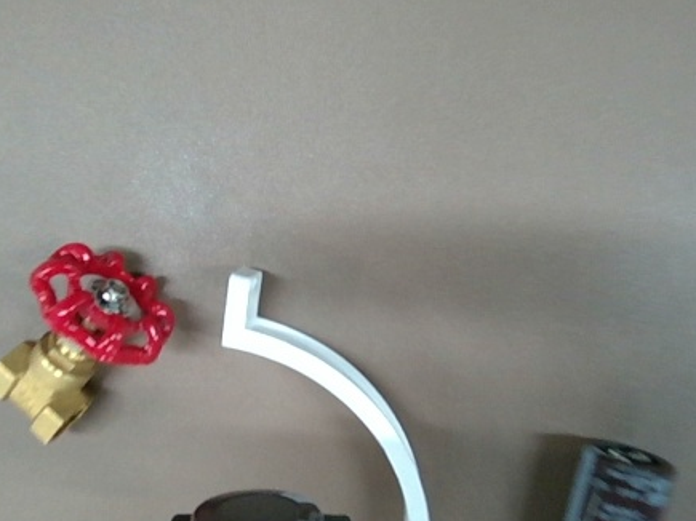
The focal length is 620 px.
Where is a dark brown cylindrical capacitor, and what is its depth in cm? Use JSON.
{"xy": [618, 505], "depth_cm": 21.3}
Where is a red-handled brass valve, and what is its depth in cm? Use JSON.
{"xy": [106, 315], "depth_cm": 20.3}
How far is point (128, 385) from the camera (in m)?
0.250
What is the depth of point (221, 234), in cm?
23.6
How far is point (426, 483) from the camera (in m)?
0.245
